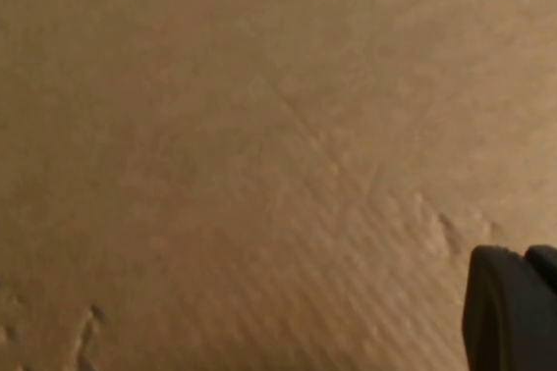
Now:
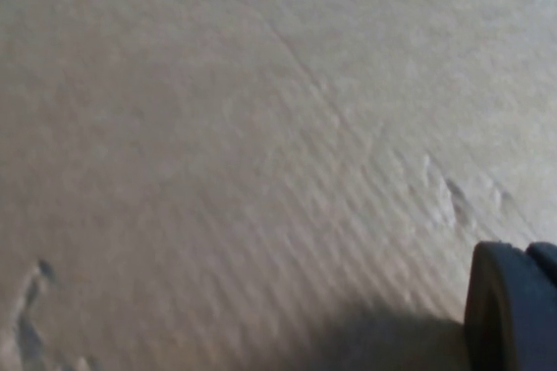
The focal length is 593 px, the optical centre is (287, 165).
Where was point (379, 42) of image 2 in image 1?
[370, 95]
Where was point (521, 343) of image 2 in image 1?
on the gripper
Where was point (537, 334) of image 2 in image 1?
on the gripper
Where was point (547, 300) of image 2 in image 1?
on the gripper
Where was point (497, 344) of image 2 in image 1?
on the gripper
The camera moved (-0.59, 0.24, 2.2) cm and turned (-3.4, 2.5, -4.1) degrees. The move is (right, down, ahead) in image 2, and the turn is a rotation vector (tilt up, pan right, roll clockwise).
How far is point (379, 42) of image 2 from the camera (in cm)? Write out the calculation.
Same point in image 1: (370, 95)
Lens distortion: small
With the camera's turn undone = (370, 95) rotated by (3.4, -2.5, 4.1) degrees = (350, 65)
Disparity in x = 350 − 379 = -29 px
Pixels from centre = 350 − 287 = 63 px
Depth = (focal length × move right − pixels from centre × move ahead) / disparity = (593 × (-0.59) − 63 × 2.2) / (-29) = (-349.87 − 138.6) / (-29) = -488.47 / (-29) = 16.8 cm
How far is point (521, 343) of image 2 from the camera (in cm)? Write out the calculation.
Same point in image 1: it moves with the camera, so can't triangulate
Depth by eye ≈ 8.1 cm
